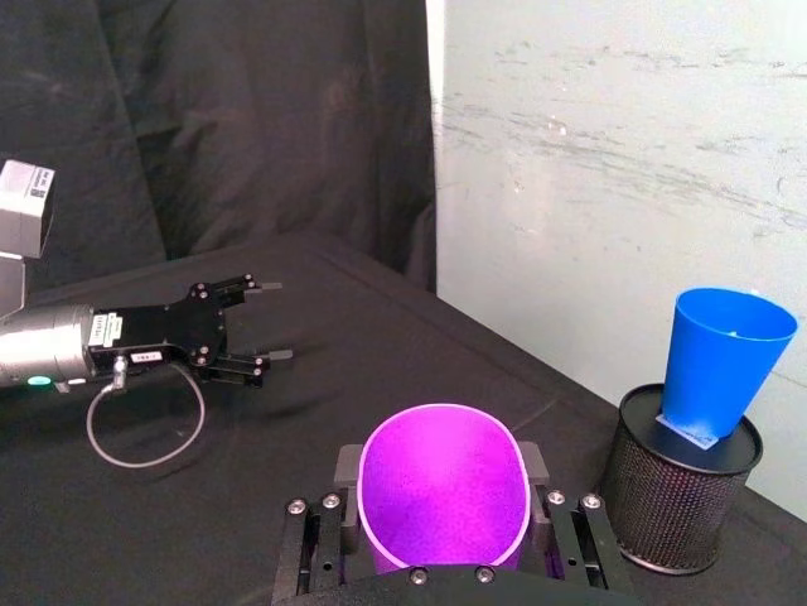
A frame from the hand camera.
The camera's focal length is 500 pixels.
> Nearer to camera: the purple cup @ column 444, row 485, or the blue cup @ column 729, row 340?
The purple cup
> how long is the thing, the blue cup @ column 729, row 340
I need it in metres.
Roughly 0.093 m
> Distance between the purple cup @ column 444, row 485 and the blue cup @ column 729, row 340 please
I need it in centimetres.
Roughly 19.8 cm
